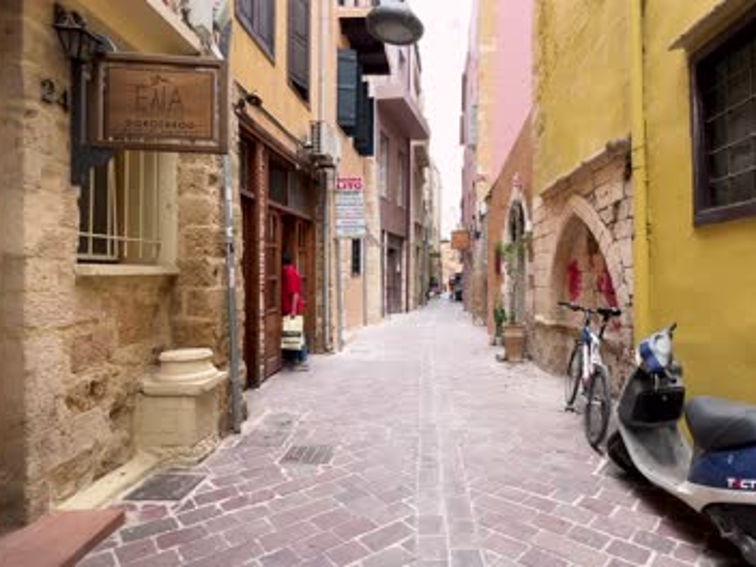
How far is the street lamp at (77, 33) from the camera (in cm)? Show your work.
Opposite edges: (53, 7), (96, 54)
True size ≈ 33.5 cm
Apparent size = √((96 − 53)² + (54 − 7)²) = 64 px
Focal length ≈ 550 px
Depth = focal length × true size ÷ apparent size = 550 × 33.5 ÷ 64 = 287.9 cm
